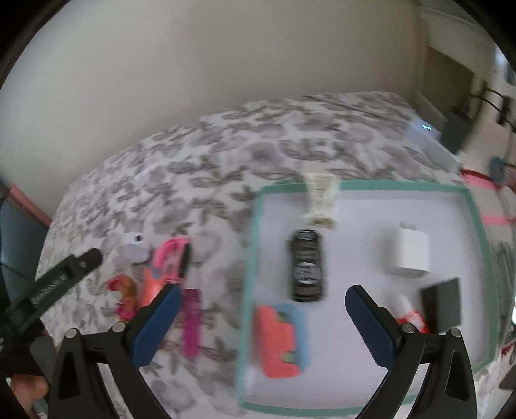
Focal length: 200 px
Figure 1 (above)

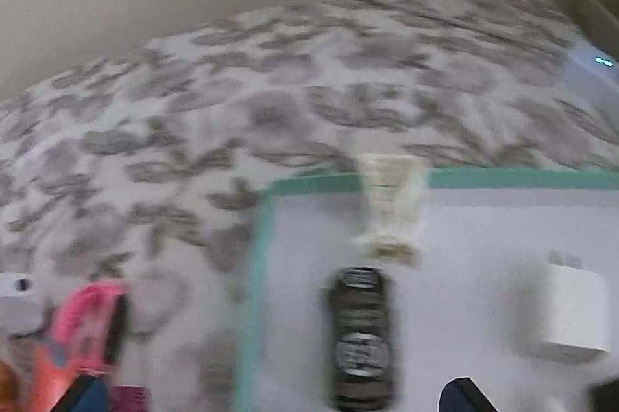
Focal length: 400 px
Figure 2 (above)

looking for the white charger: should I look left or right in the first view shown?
right
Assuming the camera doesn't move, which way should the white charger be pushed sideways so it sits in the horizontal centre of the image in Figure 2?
left
